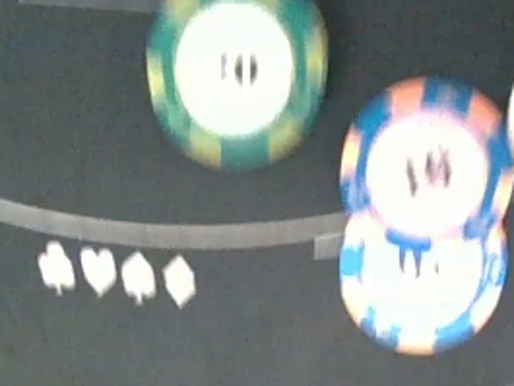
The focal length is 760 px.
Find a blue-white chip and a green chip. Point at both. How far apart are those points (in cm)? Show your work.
Blue-white chip: pixel (419, 301), depth: about 18.4 cm
Green chip: pixel (239, 37), depth: about 16.8 cm
Offset in the image plane: about 7.3 cm
Depth offset = 18.4 - 16.8 = 1.6 cm
Total distance = sqrt(offset in the image plane^2 + depth offset^2) = sqrt(7.3^2 + 1.6^2) = 7.5 cm
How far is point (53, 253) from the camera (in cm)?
19.5
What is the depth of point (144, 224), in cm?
19.2
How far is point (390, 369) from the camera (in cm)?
19.1
